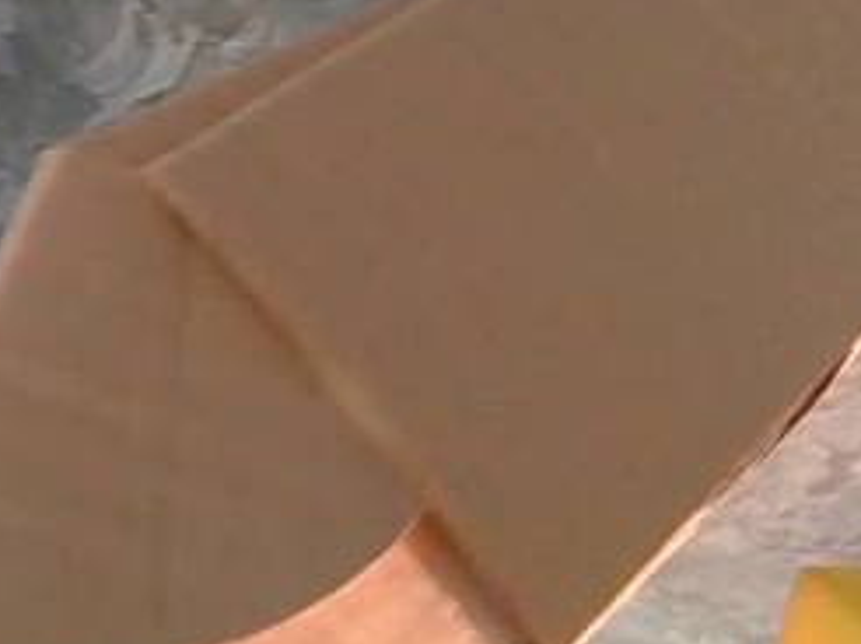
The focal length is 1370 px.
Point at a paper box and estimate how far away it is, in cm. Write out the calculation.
Pixel: (383, 344)
Edge pixels: (299, 42), (594, 626)
Apparent size = √((594 − 299)² + (626 − 42)²) = 654 px
Real size ≈ 4.4 cm
Depth = focal length × real size ÷ apparent size = 1370 × 4.4 ÷ 654 = 9.2 cm
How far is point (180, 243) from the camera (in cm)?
9.1
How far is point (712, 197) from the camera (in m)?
0.102
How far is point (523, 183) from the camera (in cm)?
9.8
